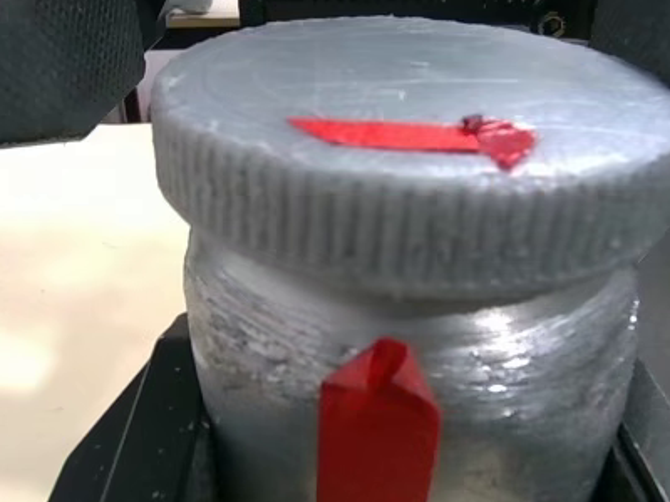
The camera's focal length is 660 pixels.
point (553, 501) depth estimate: 0.061 m
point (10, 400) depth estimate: 0.326 m
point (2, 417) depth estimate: 0.316 m
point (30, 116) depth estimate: 0.078 m
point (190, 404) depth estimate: 0.067 m
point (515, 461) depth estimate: 0.057 m
